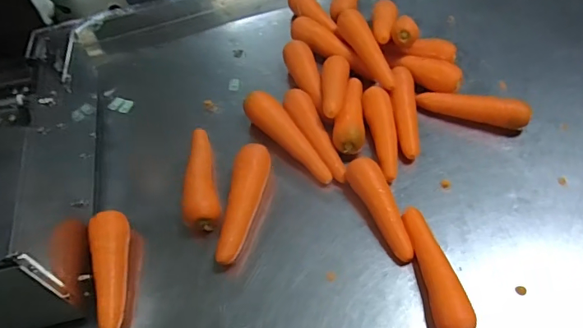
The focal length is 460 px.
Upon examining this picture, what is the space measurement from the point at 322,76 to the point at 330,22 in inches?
5.00

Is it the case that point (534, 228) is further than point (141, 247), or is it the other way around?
point (141, 247)

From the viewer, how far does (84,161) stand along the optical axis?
2.264ft

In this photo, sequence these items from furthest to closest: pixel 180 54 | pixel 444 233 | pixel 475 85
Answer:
pixel 180 54 > pixel 475 85 > pixel 444 233

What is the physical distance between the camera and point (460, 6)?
34.30 inches

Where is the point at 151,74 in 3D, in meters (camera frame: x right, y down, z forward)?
(-0.239, -0.154, 0.853)

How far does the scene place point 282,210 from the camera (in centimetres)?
63.6

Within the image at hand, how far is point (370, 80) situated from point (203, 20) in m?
0.371

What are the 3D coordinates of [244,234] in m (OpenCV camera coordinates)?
(-0.060, 0.094, 0.612)

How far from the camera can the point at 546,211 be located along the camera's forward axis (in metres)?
0.583

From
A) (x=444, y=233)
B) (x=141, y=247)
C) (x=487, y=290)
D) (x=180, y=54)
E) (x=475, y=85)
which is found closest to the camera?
(x=487, y=290)

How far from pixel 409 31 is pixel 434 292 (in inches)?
16.64

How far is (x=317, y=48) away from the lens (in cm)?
79.0

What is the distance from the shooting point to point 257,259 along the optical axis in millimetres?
602

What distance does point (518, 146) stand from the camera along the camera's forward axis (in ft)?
2.171

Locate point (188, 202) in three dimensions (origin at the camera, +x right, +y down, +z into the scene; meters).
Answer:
(-0.131, 0.052, 0.616)

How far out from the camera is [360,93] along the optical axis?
728 mm

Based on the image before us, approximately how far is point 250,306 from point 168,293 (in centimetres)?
11.0

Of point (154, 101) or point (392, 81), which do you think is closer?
point (392, 81)

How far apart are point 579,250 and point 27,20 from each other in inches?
40.17

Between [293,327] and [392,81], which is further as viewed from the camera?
[392,81]

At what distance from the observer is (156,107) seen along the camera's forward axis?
802mm

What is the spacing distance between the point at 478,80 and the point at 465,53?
2.63 inches
